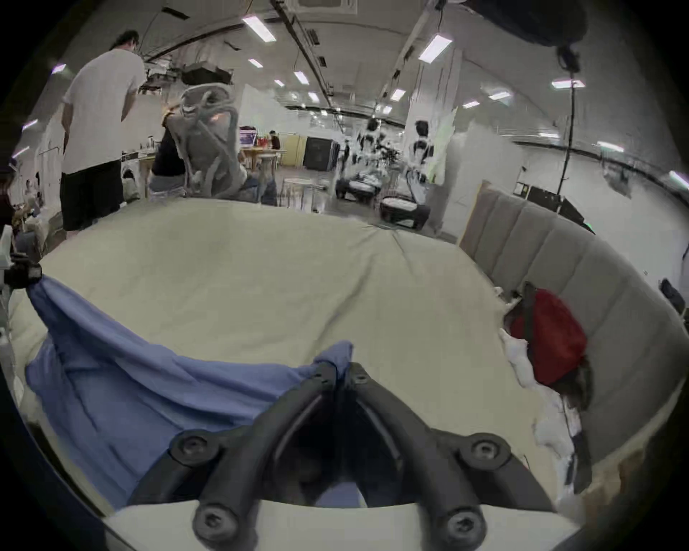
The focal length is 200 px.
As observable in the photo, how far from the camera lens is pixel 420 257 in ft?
2.35

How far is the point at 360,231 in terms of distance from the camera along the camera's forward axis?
82.8cm

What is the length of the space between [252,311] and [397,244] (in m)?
0.60

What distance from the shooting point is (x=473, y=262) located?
800 mm

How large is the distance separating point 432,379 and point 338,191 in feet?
11.62

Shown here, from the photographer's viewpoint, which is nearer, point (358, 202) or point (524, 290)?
point (524, 290)

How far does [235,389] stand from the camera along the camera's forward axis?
16.3cm

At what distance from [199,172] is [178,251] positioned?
819 mm

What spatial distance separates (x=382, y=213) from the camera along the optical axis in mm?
2813

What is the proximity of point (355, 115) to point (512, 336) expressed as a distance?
8270 millimetres

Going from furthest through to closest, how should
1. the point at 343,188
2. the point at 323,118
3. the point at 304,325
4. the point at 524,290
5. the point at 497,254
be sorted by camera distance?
the point at 323,118
the point at 343,188
the point at 497,254
the point at 524,290
the point at 304,325

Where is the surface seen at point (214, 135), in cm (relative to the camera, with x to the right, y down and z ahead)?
(-71.5, -77.2, 79.7)

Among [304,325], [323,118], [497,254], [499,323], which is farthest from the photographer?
[323,118]

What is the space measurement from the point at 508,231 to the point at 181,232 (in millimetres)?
1195

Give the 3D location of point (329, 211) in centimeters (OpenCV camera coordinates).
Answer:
(-20.6, -89.2, 273.3)

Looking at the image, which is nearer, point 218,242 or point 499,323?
point 499,323

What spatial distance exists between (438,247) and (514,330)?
542 millimetres

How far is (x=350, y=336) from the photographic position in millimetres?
357

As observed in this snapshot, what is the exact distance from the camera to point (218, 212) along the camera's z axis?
0.76m

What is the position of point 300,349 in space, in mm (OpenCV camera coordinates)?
(-71, 119, 311)

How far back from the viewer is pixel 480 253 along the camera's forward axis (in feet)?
2.54

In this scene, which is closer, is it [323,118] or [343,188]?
[343,188]

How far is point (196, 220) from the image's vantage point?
2.151 feet
